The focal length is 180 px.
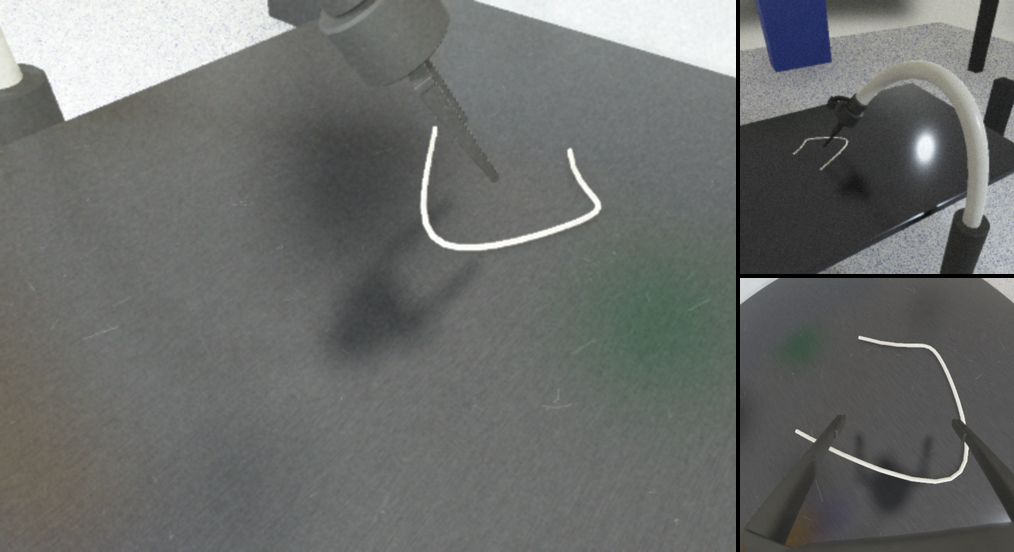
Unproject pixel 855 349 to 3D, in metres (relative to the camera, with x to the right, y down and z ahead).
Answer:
(-0.028, -0.080, 0.211)

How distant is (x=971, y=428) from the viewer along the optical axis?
0.590 feet

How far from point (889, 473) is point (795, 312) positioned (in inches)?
10.73

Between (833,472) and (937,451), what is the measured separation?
108 millimetres

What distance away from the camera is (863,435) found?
184 mm

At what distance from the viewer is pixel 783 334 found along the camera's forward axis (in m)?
0.23

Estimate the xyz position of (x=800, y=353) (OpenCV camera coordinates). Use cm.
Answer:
(-10.2, -7.9, 21.5)

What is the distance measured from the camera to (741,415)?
19.7cm

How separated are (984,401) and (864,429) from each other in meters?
0.14

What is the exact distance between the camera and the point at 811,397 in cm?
19.8

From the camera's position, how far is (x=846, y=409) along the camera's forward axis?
7.57 inches

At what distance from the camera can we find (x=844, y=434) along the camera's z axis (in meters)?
0.19

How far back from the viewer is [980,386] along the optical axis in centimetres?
19.2

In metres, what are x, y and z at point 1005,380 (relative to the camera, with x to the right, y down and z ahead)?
(0.168, -0.042, 0.192)

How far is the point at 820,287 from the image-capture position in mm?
251
